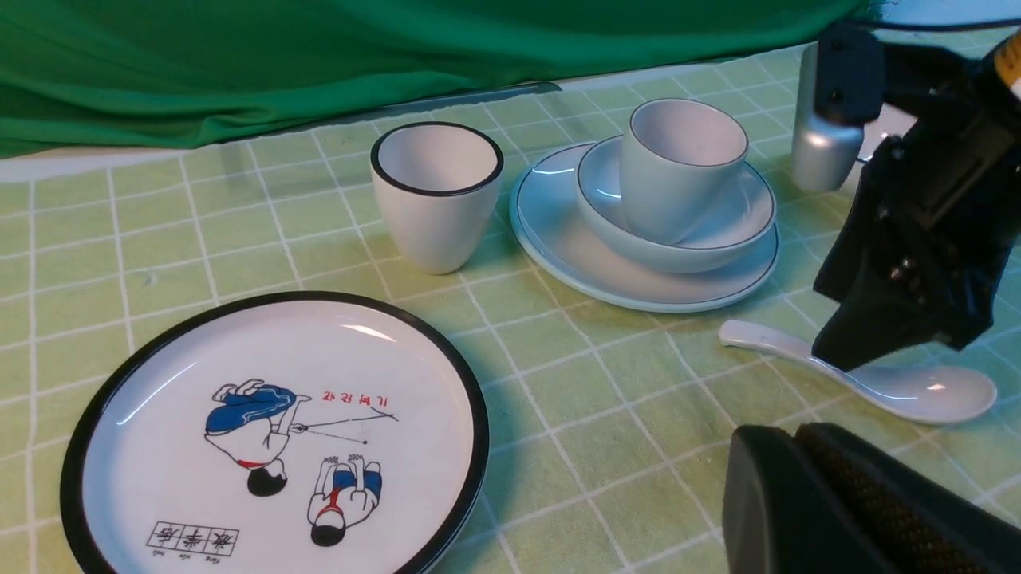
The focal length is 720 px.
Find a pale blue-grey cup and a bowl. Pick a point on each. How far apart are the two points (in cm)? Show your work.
Pale blue-grey cup: pixel (677, 168), depth: about 40.7 cm
Bowl: pixel (717, 239), depth: about 45.9 cm
Offset across the image: about 5.2 cm
Depth offset = 45.9 - 40.7 = 5.2 cm
Distance = sqrt(offset across the image^2 + depth offset^2) = sqrt(5.2^2 + 5.2^2) = 7.4 cm
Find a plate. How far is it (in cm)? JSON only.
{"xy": [559, 239], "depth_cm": 47.4}
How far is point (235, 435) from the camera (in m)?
0.35
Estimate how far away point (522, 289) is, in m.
0.45
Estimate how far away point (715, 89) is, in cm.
65.0
